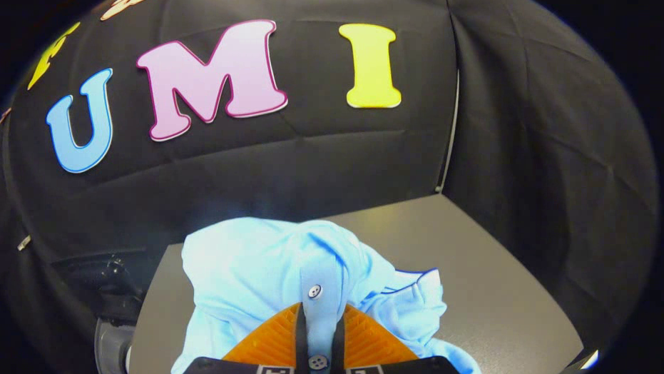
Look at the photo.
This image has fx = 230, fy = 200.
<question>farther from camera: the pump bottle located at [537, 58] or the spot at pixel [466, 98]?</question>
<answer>not in view</answer>
<question>Does the spot at pixel [156, 113] fall at a range of less than 40 in from the camera? Answer yes or no.</question>
<answer>yes</answer>
<question>Check whether the distance from the camera to the table located at [504, 290] is below 5 in. Answer yes or no.</question>
<answer>no</answer>
<question>how far is the spot at pixel [232, 103] from the spot at pixel [221, 111] in real life
Answer in inches.</question>
<answer>1.3 in</answer>
